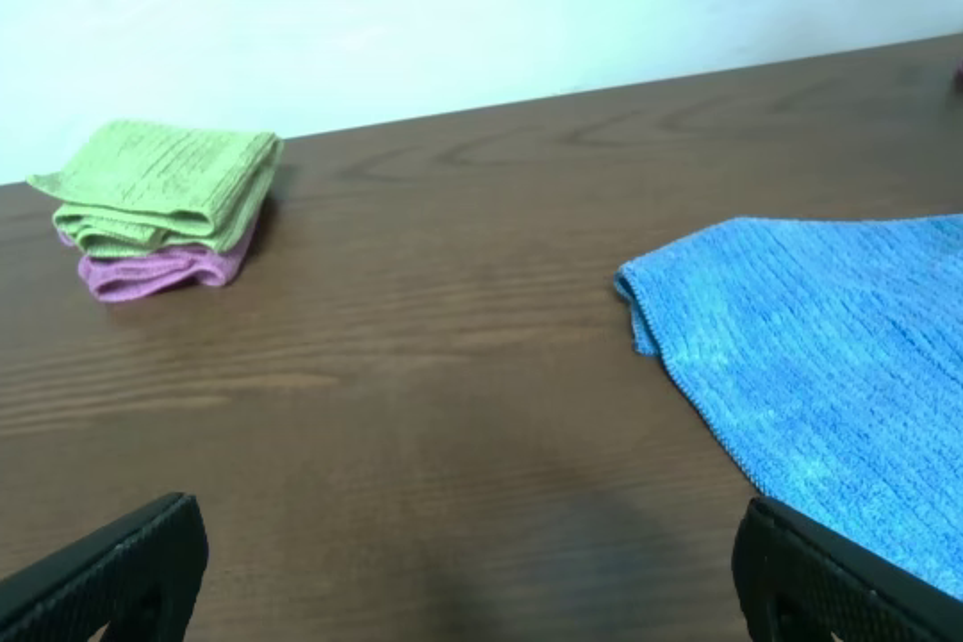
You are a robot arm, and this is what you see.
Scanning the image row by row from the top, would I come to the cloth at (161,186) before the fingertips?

Yes.

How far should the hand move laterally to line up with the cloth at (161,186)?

Something like 0.207 meters to the left.

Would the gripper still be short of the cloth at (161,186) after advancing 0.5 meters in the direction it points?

no

